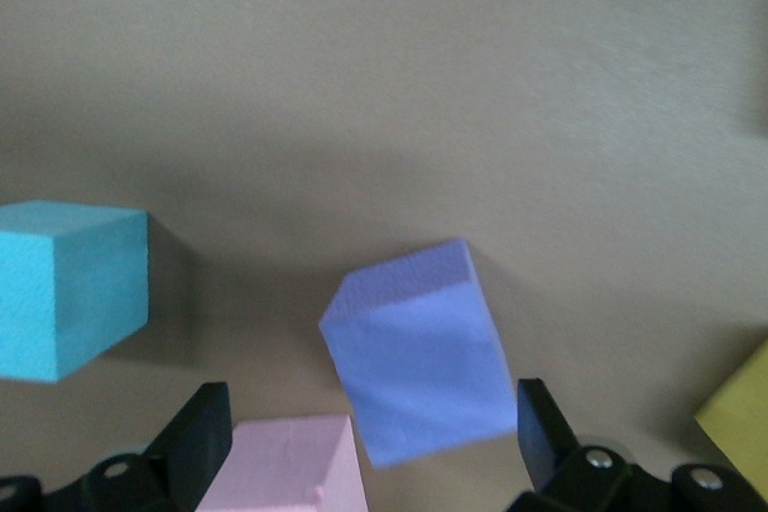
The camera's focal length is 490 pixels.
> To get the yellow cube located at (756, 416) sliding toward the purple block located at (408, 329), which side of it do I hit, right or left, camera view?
right
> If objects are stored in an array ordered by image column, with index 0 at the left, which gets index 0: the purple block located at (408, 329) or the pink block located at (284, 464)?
the pink block
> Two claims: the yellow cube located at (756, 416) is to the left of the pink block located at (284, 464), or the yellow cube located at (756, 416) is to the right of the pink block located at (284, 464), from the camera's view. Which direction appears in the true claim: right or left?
right
